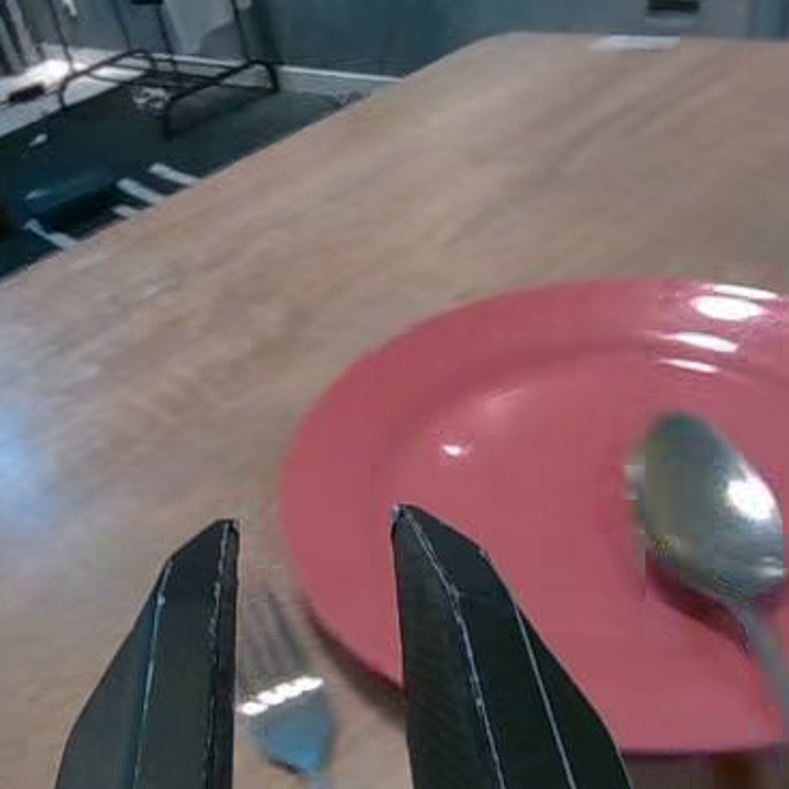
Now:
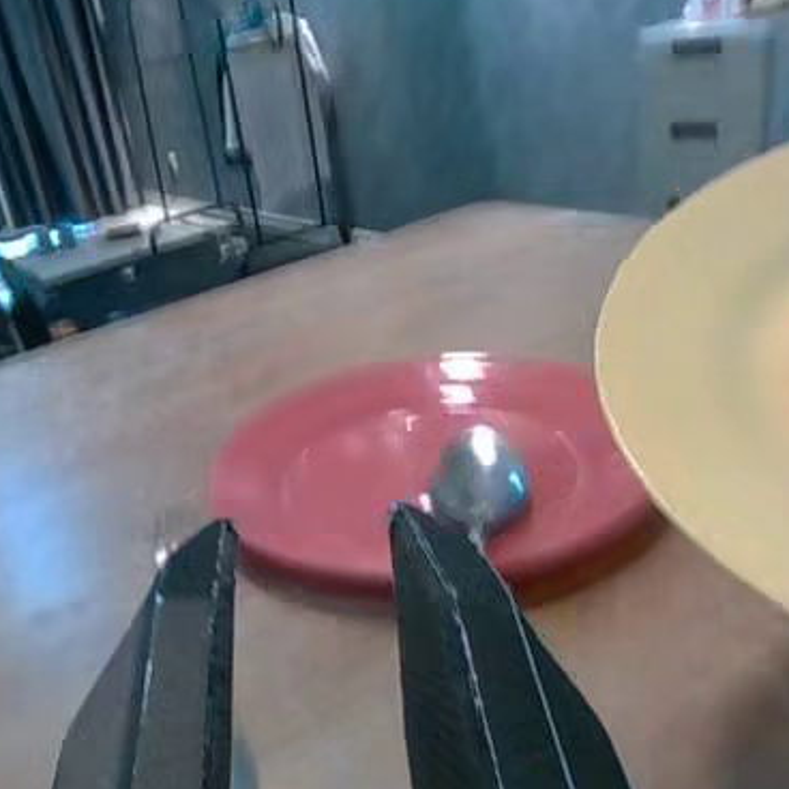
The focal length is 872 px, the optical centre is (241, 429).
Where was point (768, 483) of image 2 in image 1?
out of view
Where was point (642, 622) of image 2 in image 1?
out of view
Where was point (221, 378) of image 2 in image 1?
[234, 329]
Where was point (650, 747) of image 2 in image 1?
out of view
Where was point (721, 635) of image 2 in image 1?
out of view
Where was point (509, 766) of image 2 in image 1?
on the gripper
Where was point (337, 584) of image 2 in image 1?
hidden
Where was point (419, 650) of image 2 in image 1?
on the gripper
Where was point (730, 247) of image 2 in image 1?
out of view
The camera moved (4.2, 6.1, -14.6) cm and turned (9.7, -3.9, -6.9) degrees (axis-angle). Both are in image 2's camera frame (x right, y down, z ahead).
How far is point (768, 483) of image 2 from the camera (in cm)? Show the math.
Match in image 1: out of view, so can't triangulate
Estimated depth: about 17.3 cm
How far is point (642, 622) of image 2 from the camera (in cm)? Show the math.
Match in image 1: out of view, so can't triangulate
Estimated depth: about 28.9 cm
